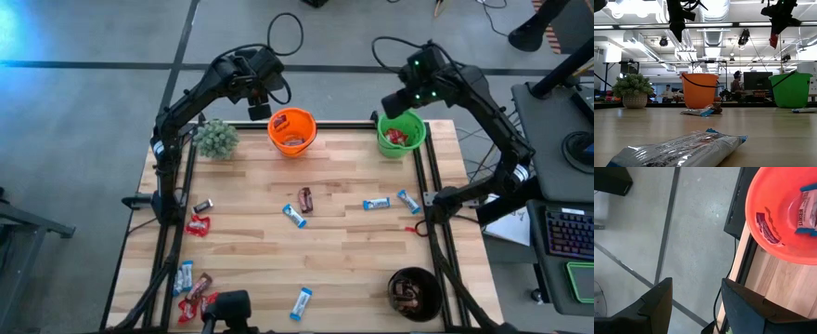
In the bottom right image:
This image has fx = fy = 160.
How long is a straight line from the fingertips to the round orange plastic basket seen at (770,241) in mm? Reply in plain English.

196 mm from the fingertips.

